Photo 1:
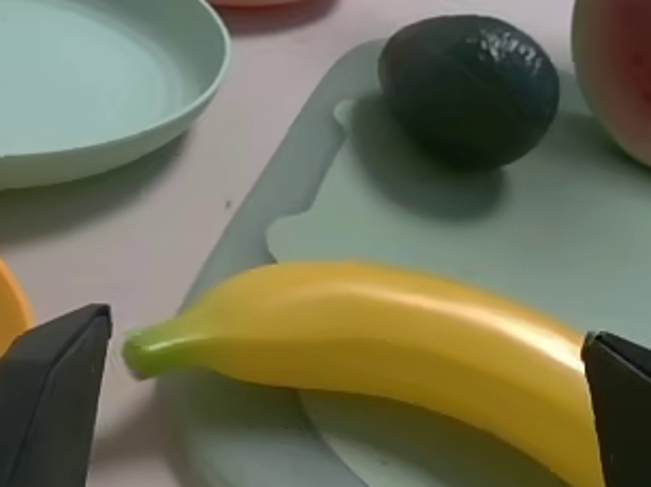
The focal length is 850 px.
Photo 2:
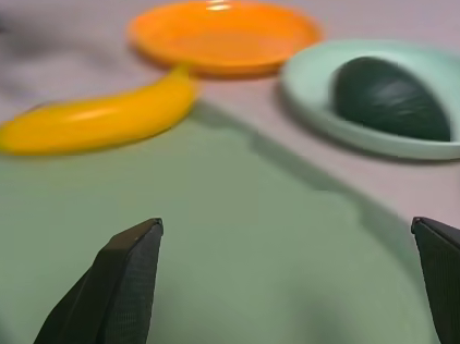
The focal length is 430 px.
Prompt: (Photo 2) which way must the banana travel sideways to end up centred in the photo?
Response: Right.

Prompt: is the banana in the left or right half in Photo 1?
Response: Right.

